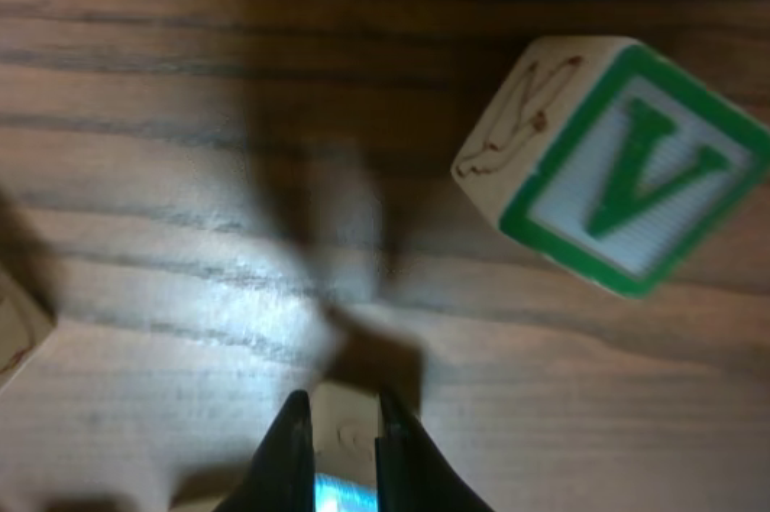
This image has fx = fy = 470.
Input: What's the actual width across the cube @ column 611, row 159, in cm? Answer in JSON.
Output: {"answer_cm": 4.0}
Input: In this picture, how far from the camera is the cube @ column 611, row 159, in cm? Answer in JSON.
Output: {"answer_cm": 6.4}
